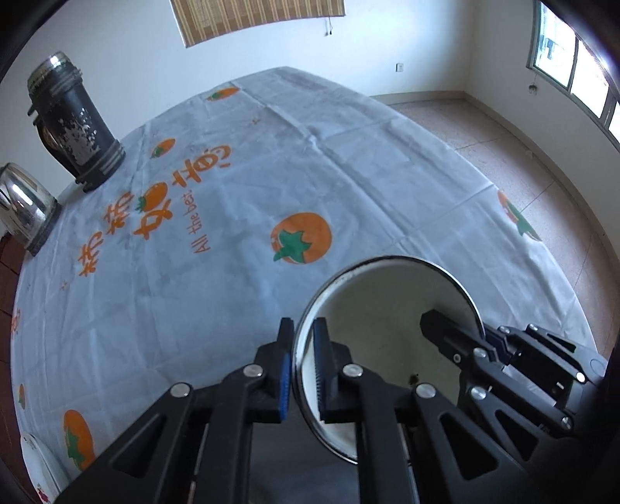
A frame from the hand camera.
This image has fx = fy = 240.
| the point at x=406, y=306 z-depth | 13.3 centimeters. |
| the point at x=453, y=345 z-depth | 10.1 centimeters. |
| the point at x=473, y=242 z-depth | 18.3 centimeters. |
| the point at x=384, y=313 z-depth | 13.9 centimeters. |
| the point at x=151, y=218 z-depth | 24.6 centimeters. |
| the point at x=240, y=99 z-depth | 39.1 centimeters. |
